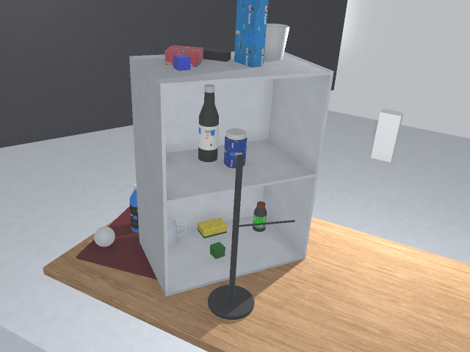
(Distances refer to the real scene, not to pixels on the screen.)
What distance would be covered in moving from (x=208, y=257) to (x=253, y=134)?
0.44 m

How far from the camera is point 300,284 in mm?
1363

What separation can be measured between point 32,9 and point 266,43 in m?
3.51

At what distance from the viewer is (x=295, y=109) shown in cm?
137.8

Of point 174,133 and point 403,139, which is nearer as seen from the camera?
point 174,133

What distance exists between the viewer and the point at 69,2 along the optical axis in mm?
4147

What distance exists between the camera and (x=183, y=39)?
4.98 meters

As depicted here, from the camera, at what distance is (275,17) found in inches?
220.23

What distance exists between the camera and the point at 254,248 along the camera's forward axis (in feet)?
4.92

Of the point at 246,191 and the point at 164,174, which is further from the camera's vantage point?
the point at 246,191

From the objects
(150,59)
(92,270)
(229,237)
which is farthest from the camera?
(229,237)

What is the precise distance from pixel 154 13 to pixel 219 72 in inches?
153.73

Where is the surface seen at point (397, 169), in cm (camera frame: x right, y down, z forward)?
(157.7, -6.1, 432.3)

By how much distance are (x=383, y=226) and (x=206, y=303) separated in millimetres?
2438

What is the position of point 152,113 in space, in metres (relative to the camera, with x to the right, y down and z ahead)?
(-0.205, -0.156, 1.105)

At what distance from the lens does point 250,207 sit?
1663mm

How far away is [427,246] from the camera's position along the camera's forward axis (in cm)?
318.6
